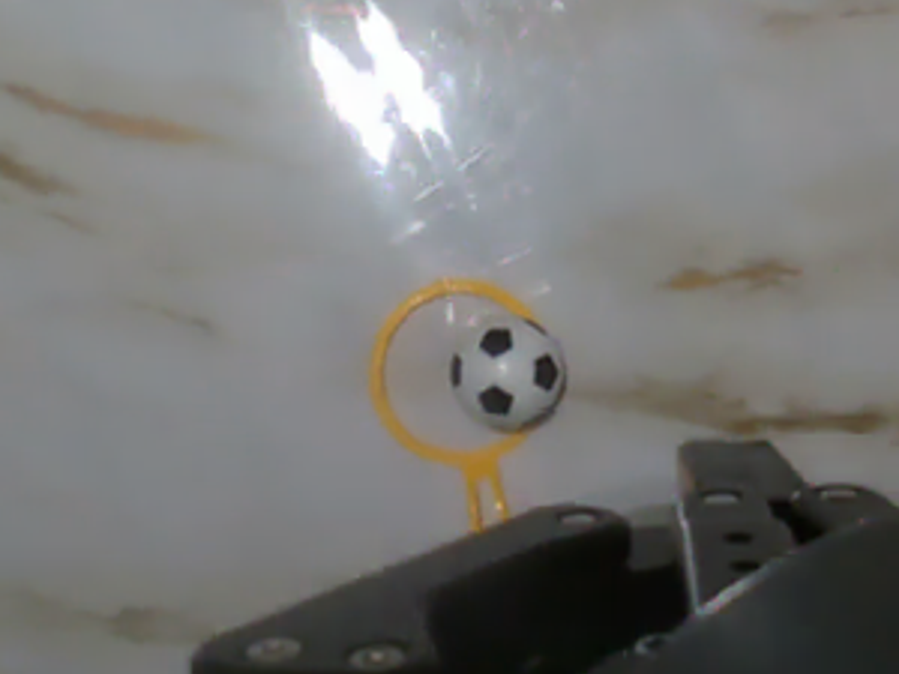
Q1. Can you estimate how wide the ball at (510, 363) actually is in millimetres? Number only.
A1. 33

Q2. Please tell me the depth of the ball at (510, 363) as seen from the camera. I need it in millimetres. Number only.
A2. 412

